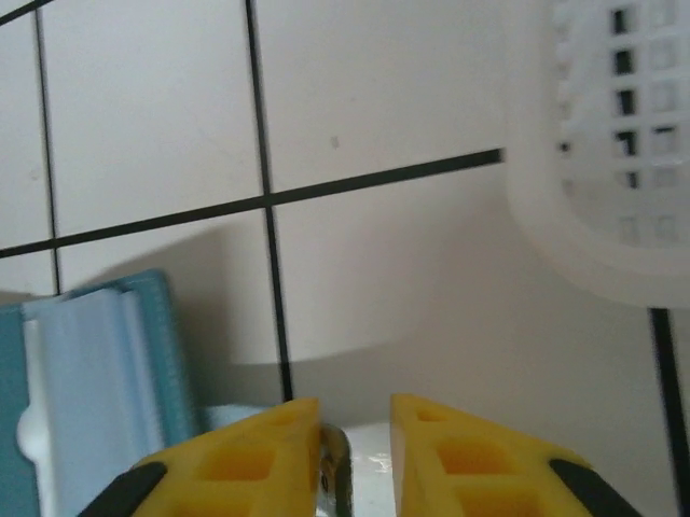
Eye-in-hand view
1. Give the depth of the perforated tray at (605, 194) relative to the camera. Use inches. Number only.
4.0
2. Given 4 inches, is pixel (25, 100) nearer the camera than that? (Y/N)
N.
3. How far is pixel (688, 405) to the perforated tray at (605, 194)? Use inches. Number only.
2.0
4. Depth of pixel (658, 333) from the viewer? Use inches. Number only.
3.9
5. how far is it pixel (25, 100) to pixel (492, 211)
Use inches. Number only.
7.6
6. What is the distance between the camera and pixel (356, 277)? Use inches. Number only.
4.9
